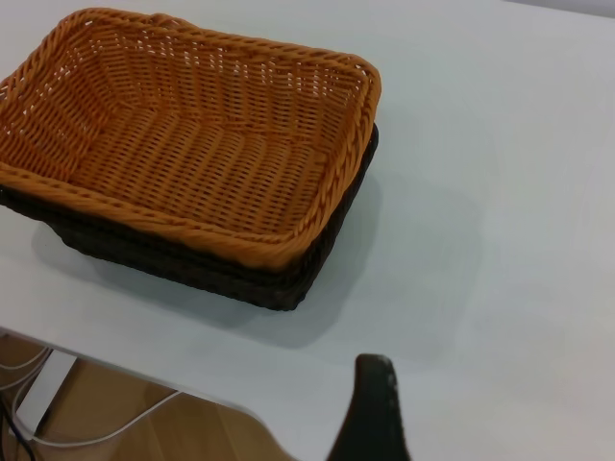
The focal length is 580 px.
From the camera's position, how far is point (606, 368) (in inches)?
18.66

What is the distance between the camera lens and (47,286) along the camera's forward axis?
545 millimetres

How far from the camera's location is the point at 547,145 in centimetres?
60.1

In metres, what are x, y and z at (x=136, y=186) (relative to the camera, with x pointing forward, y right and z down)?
(0.537, -0.152, -0.045)

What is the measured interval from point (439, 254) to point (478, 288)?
0.046 m

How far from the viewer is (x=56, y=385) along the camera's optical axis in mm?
1375

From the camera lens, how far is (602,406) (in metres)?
0.458

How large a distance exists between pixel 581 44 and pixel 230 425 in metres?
1.028

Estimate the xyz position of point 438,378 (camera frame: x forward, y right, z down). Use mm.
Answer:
(477, 110, 116)

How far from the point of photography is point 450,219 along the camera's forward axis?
22.00 inches

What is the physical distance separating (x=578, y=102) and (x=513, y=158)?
11.1 centimetres

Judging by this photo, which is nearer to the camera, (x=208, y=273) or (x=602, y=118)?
(x=208, y=273)

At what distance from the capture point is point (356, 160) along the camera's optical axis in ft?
1.380

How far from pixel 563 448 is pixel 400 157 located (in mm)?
304

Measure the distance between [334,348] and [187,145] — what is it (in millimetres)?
237

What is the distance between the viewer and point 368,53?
2.267 feet

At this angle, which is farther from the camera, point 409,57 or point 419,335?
point 409,57

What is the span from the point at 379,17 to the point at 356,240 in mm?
326

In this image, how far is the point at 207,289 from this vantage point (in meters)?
0.518

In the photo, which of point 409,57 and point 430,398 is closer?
point 430,398

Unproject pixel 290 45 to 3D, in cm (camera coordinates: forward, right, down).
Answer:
(49.1, -1.0, -15.9)
